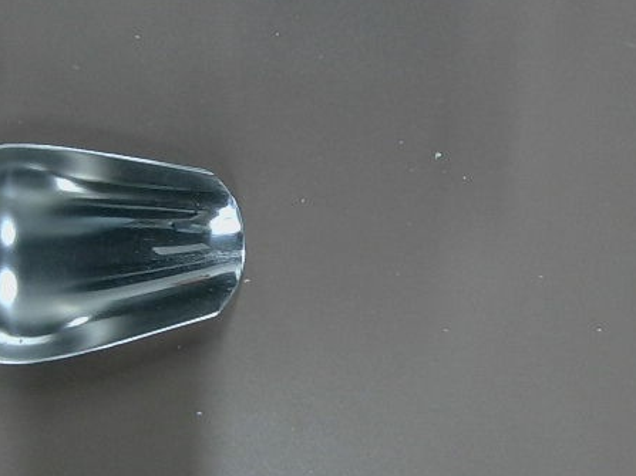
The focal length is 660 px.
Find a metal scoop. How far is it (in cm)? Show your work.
Pixel: (40, 253)
Edge pixels: (40, 145), (40, 360)
Size in the image = 360 − 145 = 215 px
Actual size ≈ 10.1 cm
Distance from the camera = focal length × actual size ÷ size in the image = 660 × 10.1 ÷ 215 = 31.0 cm
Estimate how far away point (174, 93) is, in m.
0.330
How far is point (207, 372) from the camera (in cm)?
33.8
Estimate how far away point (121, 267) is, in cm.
32.1
